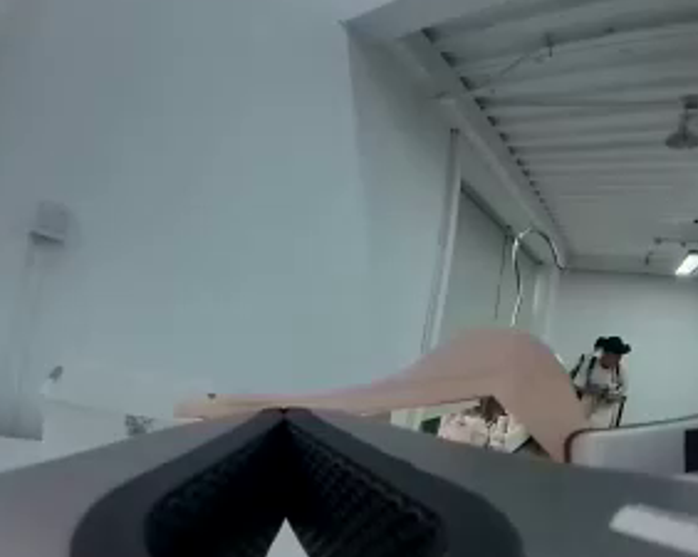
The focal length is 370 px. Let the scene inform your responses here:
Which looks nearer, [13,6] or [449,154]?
[13,6]

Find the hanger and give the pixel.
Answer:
[464,372]

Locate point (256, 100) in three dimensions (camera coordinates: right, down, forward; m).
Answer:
(-0.288, -0.570, 1.082)

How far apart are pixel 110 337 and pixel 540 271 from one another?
531.5 cm

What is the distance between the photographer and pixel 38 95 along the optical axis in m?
0.60

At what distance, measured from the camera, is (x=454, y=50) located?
181.2 centimetres

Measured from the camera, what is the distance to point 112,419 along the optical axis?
1.667 feet

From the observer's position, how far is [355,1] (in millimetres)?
1376

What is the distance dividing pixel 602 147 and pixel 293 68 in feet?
7.63

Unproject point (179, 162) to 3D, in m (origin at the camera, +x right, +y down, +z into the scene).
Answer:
(-0.458, -0.314, 0.914)

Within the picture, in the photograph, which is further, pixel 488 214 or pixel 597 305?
pixel 597 305

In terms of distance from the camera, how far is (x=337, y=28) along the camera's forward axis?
1.35 meters

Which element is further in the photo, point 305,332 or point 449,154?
point 449,154

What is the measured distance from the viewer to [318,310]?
139.2cm

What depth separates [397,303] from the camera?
183.9 cm

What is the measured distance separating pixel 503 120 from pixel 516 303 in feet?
7.86

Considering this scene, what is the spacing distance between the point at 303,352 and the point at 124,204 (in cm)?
80.5

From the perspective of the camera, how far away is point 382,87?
1.62 meters
